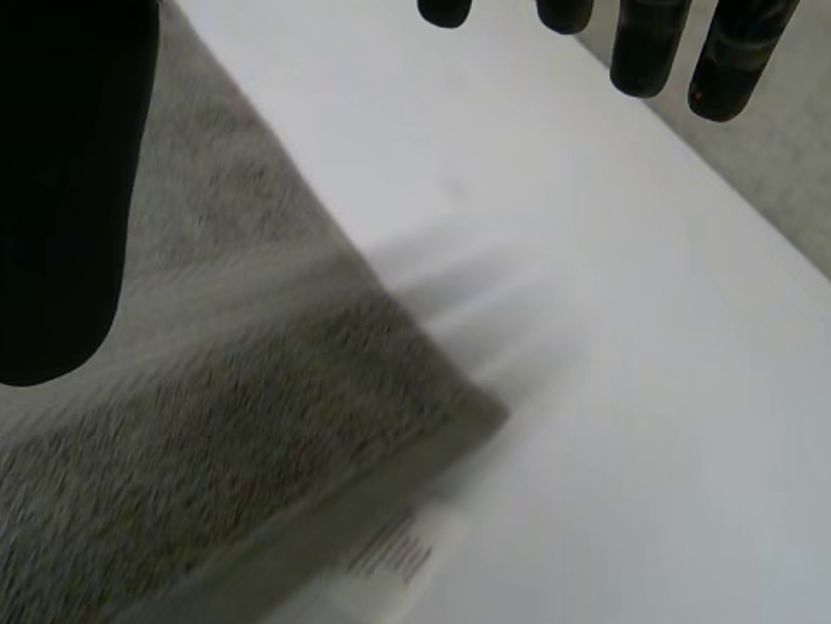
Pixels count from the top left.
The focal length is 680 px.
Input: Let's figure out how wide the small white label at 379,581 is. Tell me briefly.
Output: For the small white label at 379,581, the width is 2 cm.
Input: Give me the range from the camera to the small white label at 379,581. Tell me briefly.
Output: In this image, the depth of the small white label at 379,581 is roughly 19 cm.
